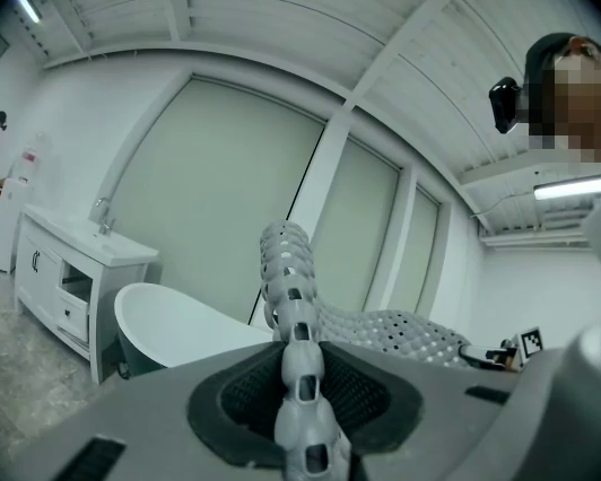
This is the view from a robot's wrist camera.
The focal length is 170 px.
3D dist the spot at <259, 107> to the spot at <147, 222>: 1.4 m
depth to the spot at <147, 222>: 1.1 m
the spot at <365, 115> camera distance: 1.5 m
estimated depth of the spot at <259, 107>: 1.4 m
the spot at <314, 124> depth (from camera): 1.5 m
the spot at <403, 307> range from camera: 1.6 m
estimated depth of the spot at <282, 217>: 1.4 m
